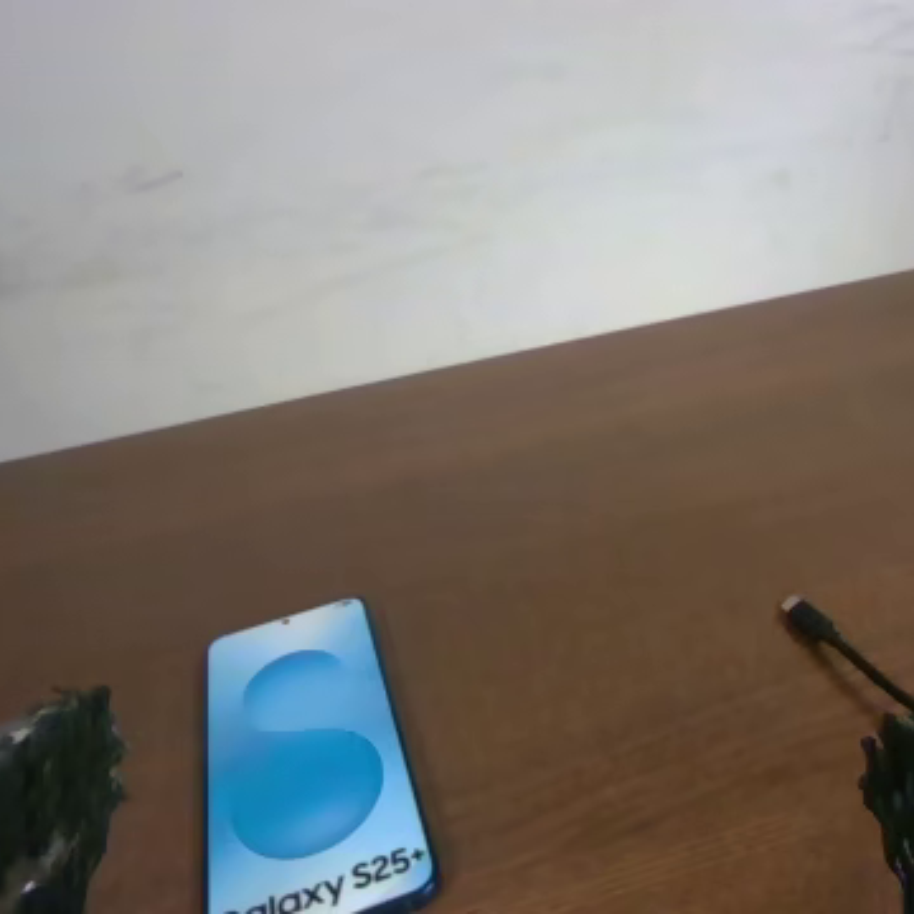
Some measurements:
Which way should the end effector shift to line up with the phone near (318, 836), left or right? Left
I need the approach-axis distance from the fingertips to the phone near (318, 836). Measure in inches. 5.0 in
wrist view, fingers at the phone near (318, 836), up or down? Down
